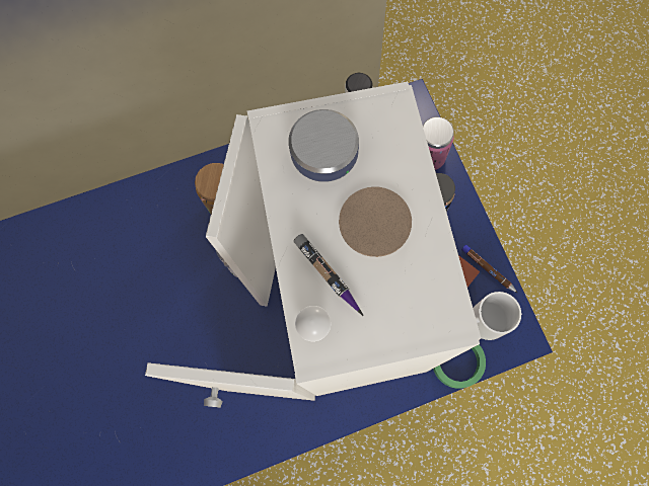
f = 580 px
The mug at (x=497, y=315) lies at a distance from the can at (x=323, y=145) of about 601 mm.
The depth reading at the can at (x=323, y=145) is 689 mm.
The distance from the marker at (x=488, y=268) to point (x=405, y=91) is 509 mm.
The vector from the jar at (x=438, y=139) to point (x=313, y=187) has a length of 472 mm.
